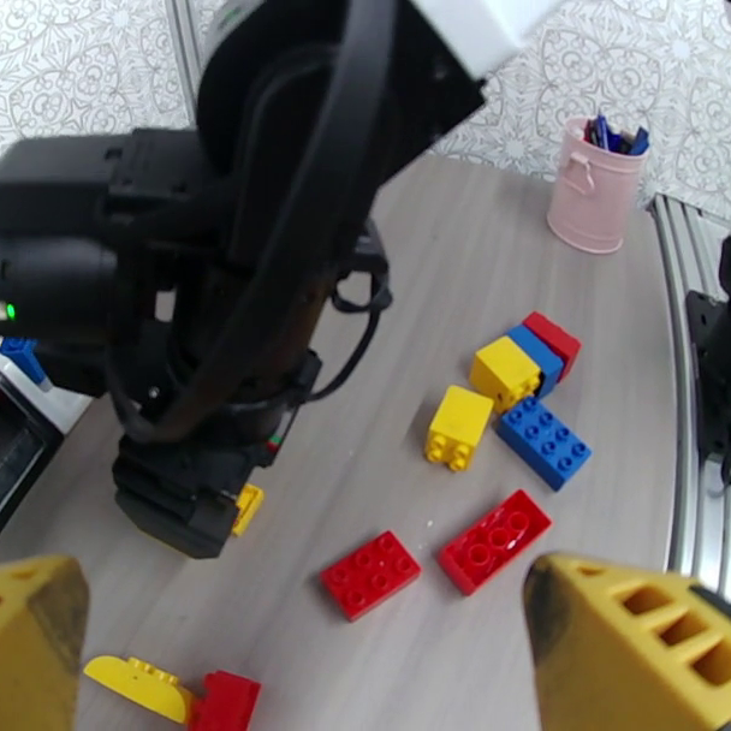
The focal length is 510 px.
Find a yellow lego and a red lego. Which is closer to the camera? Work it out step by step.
Yellow lego: pixel (459, 422), depth: about 29.8 cm
Red lego: pixel (380, 569), depth: about 25.6 cm
Depths: 25.6 < 29.8
Closer to the camera: red lego
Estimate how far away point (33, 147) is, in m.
0.140
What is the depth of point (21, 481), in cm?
30.0
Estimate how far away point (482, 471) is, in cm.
30.5
